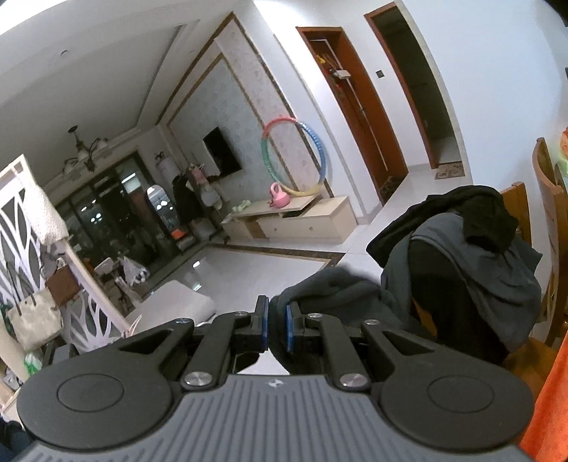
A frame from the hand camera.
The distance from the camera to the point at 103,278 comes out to 2.60 metres.
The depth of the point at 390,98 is 2.64 metres.
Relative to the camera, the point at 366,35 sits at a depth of 2.26 metres.
